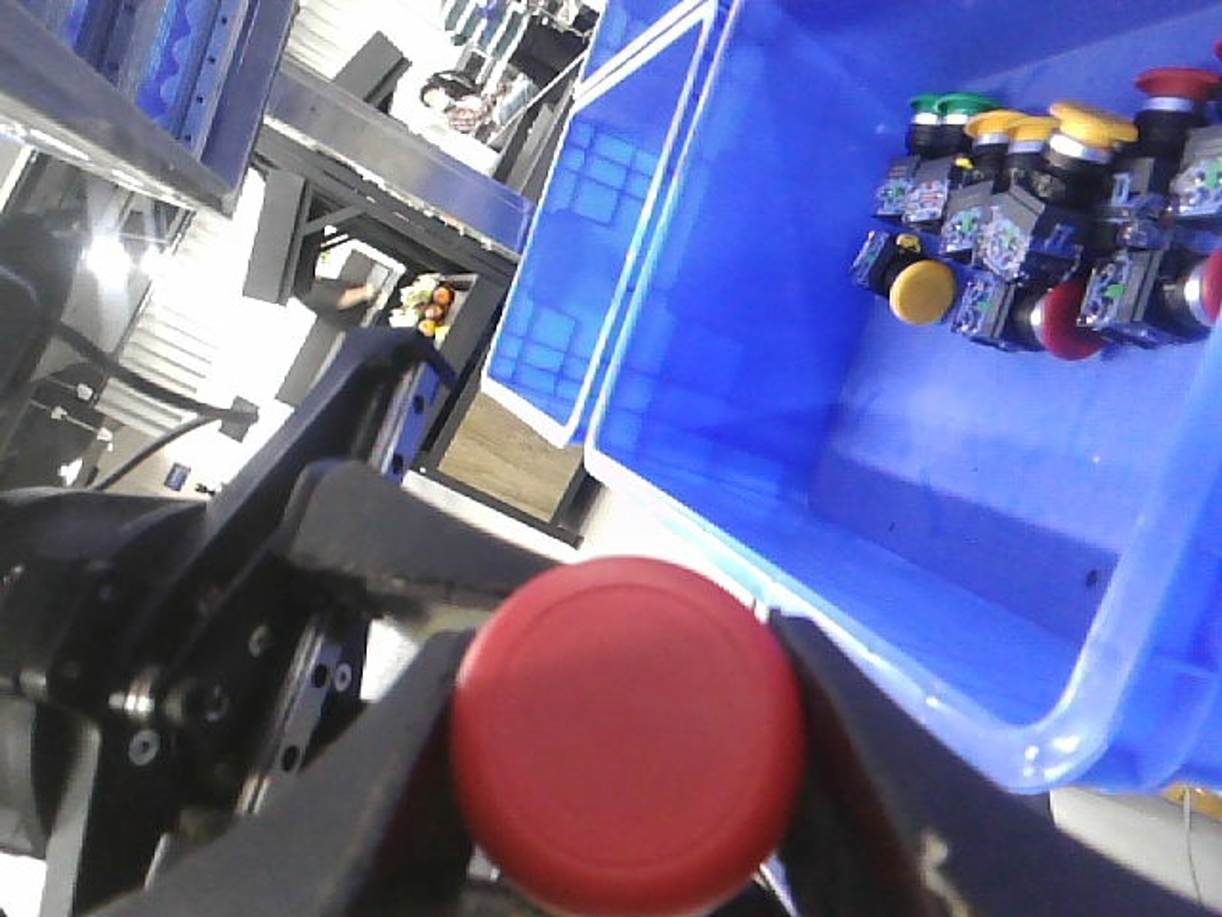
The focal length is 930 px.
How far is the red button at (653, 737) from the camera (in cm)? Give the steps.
Physical span ≈ 3.5 cm
Edges: (451, 737), (804, 737)
Span in the image = 804 − 451 = 353 px
Distance from the camera = focal length × physical span ÷ span in the image = 930 × 3.5 ÷ 353 = 9.2 cm
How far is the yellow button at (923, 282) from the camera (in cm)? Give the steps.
Physical span ≈ 3.6 cm
Edges: (923, 260), (923, 323)
Span in the image = 323 − 260 = 63 px
Distance from the camera = focal length × physical span ÷ span in the image = 930 × 3.6 ÷ 63 = 53.1 cm
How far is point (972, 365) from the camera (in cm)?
51.3
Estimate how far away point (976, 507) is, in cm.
47.6
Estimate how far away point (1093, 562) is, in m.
0.399
